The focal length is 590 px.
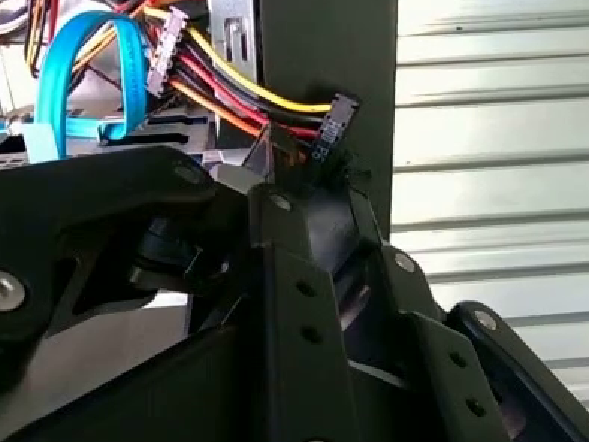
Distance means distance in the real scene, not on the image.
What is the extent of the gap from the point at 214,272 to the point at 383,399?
46 millimetres

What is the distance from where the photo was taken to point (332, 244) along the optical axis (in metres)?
0.146

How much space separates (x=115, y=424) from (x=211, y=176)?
0.064 metres

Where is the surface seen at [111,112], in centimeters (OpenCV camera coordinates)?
(-9.9, -5.9, 31.4)

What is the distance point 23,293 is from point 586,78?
1.164 feet

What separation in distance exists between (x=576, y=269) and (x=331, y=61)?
1.017 ft

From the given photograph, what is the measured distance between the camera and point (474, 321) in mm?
120

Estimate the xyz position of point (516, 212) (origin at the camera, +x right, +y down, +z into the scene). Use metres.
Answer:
(0.139, -0.005, 0.381)

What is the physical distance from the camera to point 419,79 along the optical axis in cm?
33.9

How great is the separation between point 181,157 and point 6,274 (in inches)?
2.04

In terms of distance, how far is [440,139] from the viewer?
1.164ft

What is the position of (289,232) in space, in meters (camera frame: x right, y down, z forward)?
(-0.001, 0.002, 0.119)

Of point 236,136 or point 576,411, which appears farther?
point 236,136

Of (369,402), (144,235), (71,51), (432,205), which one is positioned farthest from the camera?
(432,205)

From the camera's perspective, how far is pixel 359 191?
15.7cm

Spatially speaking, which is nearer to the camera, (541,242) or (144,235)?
(144,235)

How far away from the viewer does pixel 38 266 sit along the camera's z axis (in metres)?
0.075

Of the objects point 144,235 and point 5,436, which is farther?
point 144,235

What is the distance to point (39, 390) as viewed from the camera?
2.86 inches

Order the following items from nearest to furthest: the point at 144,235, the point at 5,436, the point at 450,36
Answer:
1. the point at 5,436
2. the point at 144,235
3. the point at 450,36

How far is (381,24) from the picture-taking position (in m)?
0.156

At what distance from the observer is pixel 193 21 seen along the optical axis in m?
0.155
